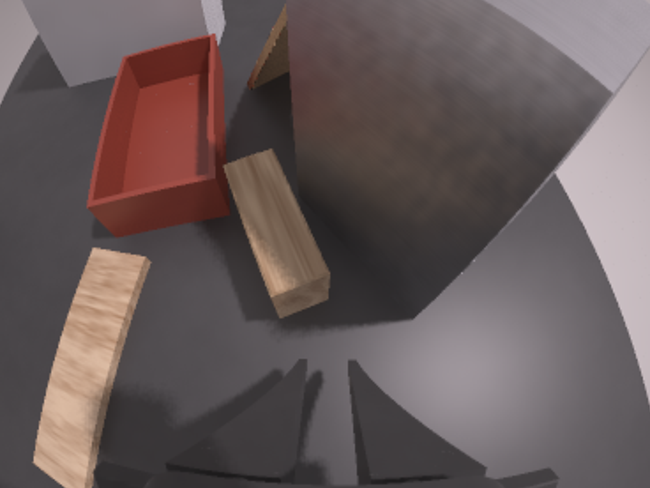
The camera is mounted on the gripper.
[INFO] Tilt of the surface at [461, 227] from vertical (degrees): 0 degrees
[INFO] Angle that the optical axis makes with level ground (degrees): 65 degrees
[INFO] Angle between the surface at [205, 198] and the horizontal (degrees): 90 degrees
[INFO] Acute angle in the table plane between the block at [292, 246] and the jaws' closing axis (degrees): 66 degrees
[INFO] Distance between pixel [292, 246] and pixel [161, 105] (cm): 19.8 cm
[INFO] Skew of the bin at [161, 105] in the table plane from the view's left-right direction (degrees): 78 degrees
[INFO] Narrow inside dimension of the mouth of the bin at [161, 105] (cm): 7.6 cm
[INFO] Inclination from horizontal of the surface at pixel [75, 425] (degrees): 10 degrees
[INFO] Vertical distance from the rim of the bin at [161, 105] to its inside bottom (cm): 3.7 cm
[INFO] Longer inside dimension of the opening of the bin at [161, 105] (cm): 14.9 cm
